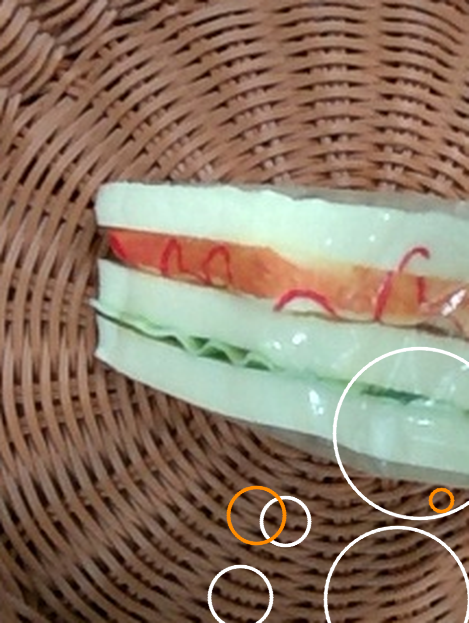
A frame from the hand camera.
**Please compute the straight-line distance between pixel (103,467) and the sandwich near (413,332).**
Roughly 0.110 metres

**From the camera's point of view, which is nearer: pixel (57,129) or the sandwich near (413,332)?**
The sandwich near (413,332)

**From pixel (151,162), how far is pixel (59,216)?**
Roughly 0.028 metres

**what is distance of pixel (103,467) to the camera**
Roughly 0.235 metres

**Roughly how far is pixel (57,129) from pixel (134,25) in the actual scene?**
Roughly 0.035 metres

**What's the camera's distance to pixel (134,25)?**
Roughly 0.231 metres

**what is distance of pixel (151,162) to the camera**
Roughly 0.231 metres

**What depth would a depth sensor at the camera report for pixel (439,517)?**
Roughly 0.250 metres

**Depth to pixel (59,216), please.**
Roughly 0.228 metres

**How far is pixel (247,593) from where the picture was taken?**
Roughly 0.241 metres

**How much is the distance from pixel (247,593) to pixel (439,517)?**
Roughly 0.061 metres

